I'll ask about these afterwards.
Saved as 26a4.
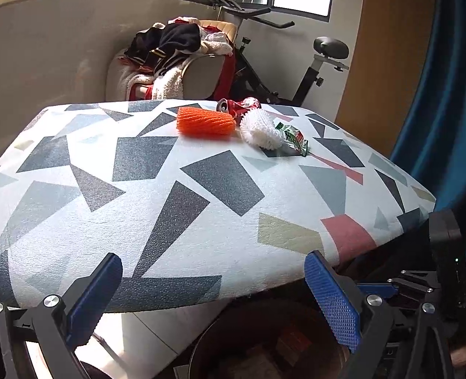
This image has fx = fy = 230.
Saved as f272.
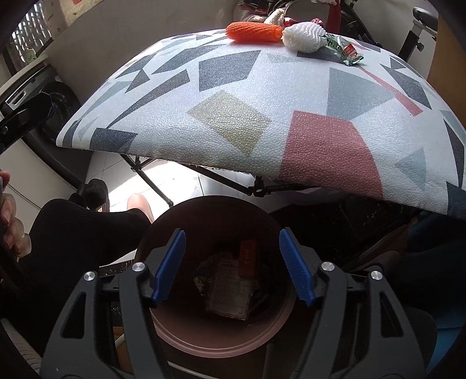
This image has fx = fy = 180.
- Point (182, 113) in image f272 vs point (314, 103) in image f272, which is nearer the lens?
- point (314, 103) in image f272
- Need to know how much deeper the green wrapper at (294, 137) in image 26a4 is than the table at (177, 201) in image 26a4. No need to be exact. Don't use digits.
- seven inches
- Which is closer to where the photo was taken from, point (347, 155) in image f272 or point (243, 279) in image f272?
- point (347, 155) in image f272
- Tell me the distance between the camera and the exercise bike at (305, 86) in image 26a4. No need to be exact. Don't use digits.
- forty-five inches
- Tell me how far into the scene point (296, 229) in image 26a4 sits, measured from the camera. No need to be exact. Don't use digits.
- eleven inches
